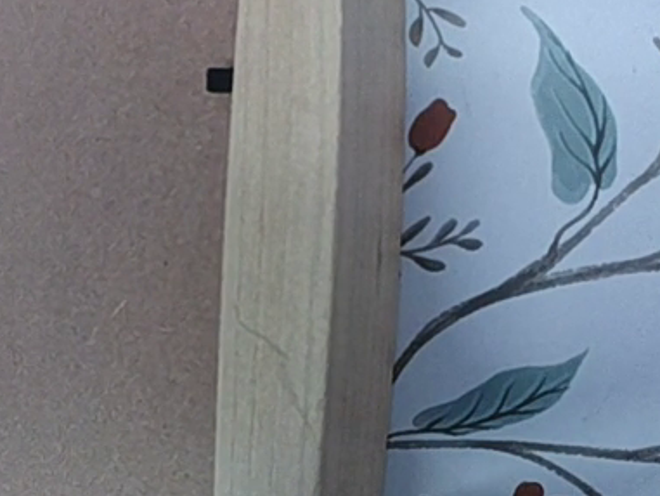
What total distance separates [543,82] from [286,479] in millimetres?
73

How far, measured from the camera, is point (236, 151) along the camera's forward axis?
0.088 m

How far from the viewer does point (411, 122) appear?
100 mm

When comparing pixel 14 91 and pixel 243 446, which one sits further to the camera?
pixel 14 91

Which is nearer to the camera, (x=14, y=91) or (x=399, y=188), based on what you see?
(x=399, y=188)

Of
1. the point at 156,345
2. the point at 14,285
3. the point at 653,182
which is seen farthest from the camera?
the point at 14,285

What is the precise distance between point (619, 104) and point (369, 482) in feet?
0.237

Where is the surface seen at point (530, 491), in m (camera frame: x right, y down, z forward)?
(0.033, 0.038, 0.086)

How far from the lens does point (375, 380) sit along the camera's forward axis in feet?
0.298

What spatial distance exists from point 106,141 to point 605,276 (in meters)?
0.104

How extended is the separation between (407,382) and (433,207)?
2.9cm

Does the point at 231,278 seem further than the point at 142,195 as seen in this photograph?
No

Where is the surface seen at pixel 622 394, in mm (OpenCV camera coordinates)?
(45, 21, 81)

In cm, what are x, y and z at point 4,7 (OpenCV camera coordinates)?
(-9.7, -7.7, 15.3)

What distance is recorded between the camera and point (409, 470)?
96 millimetres

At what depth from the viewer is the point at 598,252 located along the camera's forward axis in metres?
0.084

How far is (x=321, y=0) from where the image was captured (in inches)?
3.29

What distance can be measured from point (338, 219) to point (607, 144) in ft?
0.144

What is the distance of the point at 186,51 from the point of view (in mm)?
116

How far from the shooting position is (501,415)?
0.089 meters

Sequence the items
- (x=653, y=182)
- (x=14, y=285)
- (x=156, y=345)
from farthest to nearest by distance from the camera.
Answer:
1. (x=14, y=285)
2. (x=156, y=345)
3. (x=653, y=182)

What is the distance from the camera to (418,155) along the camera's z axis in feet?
0.325
